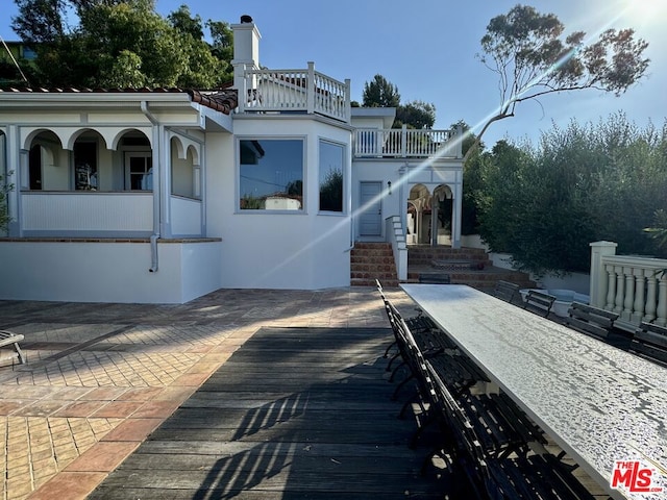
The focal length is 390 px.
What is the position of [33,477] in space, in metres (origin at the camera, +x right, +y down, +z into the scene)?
(-1.75, 1.33, 2.25)

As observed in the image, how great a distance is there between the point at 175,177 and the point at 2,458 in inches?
322

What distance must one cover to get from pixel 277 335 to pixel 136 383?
6.48 ft

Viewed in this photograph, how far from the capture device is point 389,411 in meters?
3.00

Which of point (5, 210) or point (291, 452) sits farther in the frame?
point (5, 210)

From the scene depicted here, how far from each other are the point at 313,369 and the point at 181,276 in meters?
4.72

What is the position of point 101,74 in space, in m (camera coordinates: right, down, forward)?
(-9.53, -7.21, 15.83)

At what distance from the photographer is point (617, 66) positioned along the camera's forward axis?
17.9 metres

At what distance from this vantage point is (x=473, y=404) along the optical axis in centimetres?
229

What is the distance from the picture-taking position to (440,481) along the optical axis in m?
2.16

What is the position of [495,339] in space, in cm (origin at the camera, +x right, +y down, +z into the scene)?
(116, 64, 275)

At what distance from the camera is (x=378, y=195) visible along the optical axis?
13891mm

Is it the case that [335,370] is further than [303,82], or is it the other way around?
[303,82]

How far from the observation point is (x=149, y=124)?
25.3ft

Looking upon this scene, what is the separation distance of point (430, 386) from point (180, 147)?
26.6 ft

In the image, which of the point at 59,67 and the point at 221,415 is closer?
the point at 221,415

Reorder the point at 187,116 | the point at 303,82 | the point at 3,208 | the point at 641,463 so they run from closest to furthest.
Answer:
the point at 641,463
the point at 3,208
the point at 187,116
the point at 303,82

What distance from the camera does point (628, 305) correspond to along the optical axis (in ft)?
17.1

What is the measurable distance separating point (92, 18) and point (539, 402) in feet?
70.9

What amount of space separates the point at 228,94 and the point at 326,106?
8.18 ft

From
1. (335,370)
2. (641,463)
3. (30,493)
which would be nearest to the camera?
(641,463)

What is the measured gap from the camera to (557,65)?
18.6 meters

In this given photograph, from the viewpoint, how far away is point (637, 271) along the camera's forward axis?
5.00 metres
